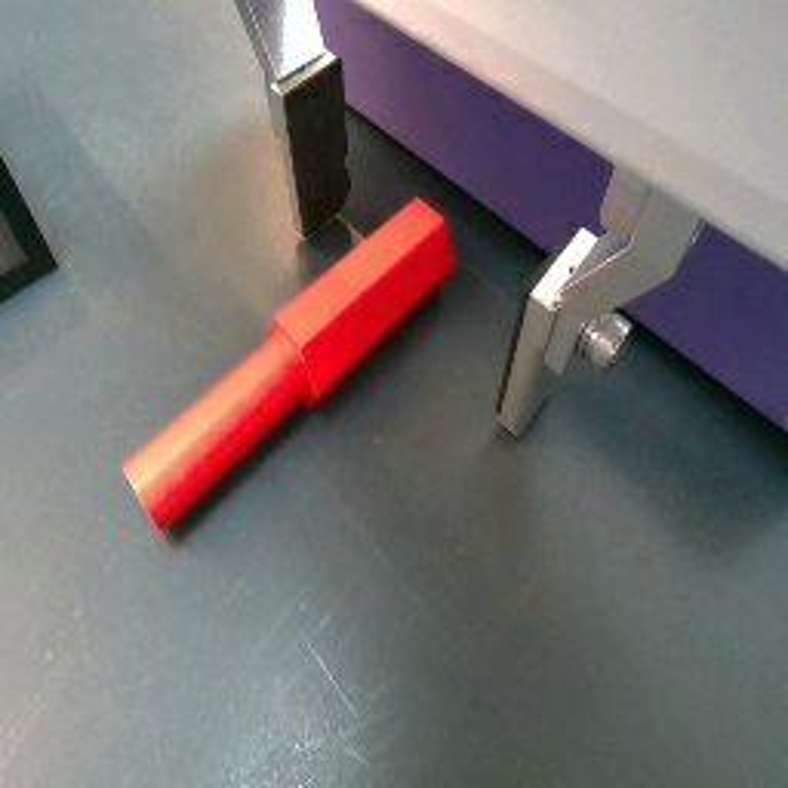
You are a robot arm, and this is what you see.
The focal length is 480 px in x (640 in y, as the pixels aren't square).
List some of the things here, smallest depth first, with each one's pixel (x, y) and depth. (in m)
red plastic peg: [324, 330]; 0.123 m
purple box: [724, 309]; 0.125 m

